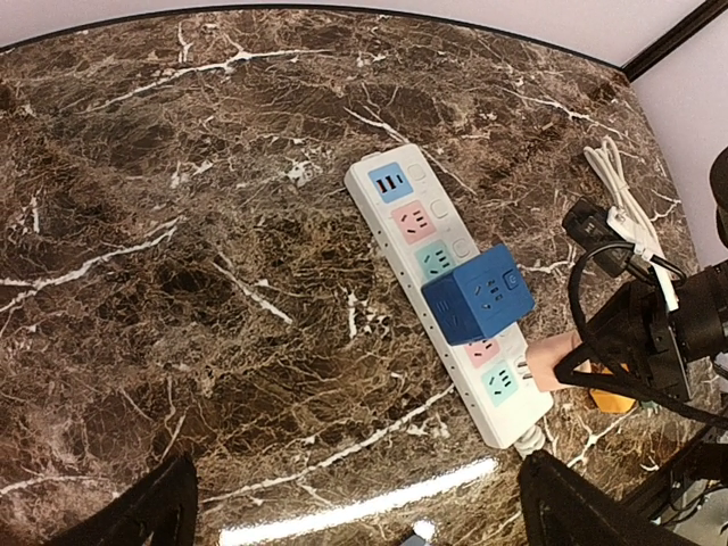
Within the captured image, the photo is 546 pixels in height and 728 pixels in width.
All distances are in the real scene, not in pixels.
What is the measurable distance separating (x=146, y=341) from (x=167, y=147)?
0.18 meters

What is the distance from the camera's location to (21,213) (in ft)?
0.92

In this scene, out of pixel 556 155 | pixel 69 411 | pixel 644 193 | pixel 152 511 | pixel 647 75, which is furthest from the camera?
pixel 647 75

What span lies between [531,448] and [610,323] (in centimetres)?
17.3

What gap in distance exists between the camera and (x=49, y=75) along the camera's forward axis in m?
0.31

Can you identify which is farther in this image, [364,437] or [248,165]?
[248,165]

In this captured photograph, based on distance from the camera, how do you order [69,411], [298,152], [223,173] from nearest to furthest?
1. [69,411]
2. [223,173]
3. [298,152]

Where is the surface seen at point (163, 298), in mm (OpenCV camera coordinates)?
(-162, 21, 303)

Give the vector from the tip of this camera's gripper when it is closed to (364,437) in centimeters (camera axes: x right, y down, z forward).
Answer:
(0.6, 8.8, 22.8)

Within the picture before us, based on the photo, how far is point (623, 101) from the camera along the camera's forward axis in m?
0.57

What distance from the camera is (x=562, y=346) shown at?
26.5 centimetres

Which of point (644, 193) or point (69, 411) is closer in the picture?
point (69, 411)

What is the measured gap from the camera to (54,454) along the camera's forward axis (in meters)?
0.24

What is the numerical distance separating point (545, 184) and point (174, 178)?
42.5cm

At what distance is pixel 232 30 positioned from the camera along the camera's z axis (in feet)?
1.25

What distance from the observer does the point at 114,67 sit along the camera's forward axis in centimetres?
33.5

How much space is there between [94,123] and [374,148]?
0.29m

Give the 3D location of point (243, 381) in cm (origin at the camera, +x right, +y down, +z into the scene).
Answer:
(-9.1, 8.9, 30.7)

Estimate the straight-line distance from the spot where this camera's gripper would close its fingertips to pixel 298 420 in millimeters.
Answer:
234

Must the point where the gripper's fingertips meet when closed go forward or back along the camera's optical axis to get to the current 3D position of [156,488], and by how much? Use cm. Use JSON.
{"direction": "back", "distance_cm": 2.2}

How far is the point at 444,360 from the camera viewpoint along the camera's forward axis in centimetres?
34.7

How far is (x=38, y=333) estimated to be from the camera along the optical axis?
10.39 inches

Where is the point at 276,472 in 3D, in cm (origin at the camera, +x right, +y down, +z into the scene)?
(-6.5, 16.6, 29.5)

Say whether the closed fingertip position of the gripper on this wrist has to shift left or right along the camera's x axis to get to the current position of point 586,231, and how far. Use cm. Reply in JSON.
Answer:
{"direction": "right", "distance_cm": 14.6}

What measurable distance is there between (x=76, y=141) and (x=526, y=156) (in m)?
0.52

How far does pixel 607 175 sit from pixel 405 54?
32.2cm

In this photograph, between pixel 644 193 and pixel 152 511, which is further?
pixel 644 193
